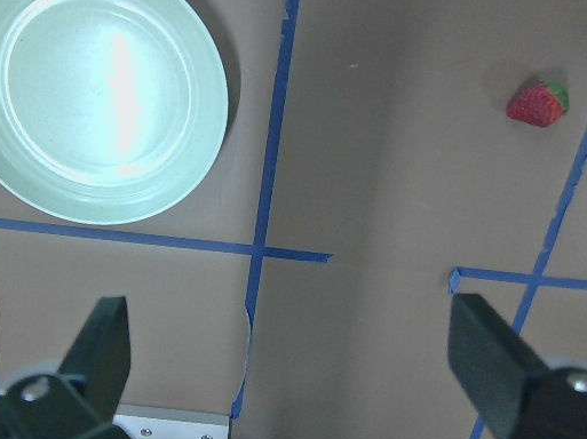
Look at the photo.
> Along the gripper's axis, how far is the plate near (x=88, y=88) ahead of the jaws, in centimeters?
Around 24.7 cm to go.
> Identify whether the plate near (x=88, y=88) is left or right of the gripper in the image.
Pretty sure it's left.
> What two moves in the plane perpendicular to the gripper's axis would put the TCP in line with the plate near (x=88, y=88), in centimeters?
You'd move 13.5 cm to the left and 5.4 cm up.
